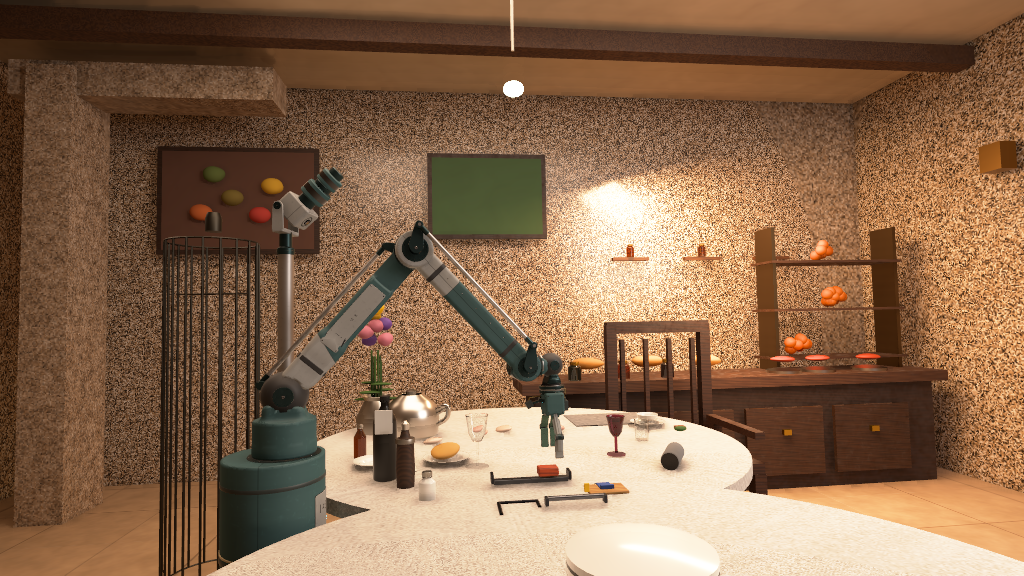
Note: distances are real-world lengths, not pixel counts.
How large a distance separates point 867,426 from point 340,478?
4.051 metres

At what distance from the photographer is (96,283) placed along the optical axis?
13.585 ft

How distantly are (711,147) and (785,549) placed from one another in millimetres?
4723

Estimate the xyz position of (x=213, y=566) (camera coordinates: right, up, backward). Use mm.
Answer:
(-1655, -1544, -3048)

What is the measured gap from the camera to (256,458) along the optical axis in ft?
5.187

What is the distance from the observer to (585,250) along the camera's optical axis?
5.193m

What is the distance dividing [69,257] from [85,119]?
1.043 metres

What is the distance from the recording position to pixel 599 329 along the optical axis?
5167mm

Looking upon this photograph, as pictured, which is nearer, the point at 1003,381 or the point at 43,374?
the point at 43,374

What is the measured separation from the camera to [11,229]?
14.503ft

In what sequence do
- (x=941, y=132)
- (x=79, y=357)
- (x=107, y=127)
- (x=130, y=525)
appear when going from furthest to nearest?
(x=941, y=132) → (x=107, y=127) → (x=79, y=357) → (x=130, y=525)

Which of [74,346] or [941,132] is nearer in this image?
[74,346]

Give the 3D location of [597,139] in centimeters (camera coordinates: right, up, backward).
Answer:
(81.9, 142.3, -526.6)

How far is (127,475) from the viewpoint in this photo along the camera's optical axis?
462.5 cm

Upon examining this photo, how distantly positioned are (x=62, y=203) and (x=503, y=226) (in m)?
3.278

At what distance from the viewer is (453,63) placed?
454.4 centimetres

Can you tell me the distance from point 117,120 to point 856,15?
19.571 feet

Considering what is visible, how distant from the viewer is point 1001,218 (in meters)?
4.114

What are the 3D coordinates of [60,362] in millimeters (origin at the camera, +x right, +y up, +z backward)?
(-3113, -514, -3790)

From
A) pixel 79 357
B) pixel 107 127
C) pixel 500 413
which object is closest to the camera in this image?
pixel 500 413

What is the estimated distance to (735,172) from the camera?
17.759ft

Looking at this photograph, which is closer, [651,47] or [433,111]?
[651,47]

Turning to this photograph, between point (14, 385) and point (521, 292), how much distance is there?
13.838ft
